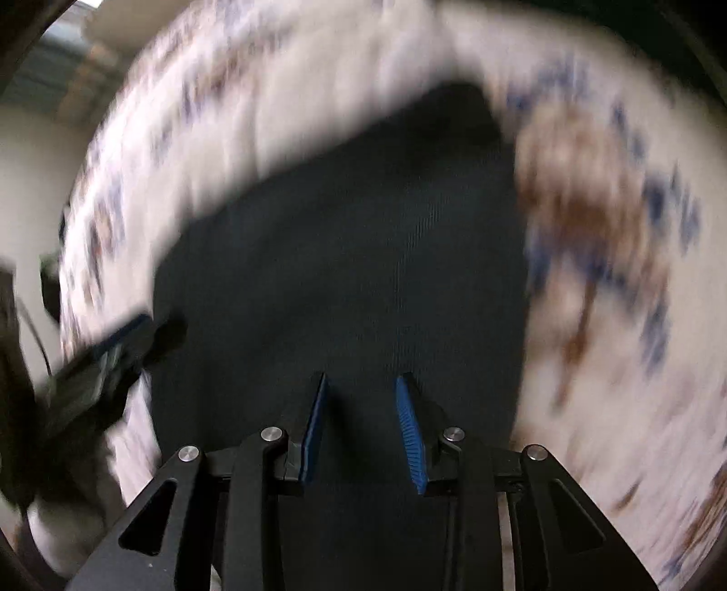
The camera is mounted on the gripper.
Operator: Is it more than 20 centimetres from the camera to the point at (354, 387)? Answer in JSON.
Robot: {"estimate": false}
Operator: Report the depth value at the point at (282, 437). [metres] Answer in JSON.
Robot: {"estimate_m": 0.072}
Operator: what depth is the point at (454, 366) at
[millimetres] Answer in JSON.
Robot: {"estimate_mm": 109}
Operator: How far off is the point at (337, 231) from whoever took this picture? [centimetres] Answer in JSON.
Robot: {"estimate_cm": 12.6}
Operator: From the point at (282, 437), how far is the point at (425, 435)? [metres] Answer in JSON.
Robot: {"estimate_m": 0.041}
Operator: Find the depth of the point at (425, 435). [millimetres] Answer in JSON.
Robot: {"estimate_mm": 74}
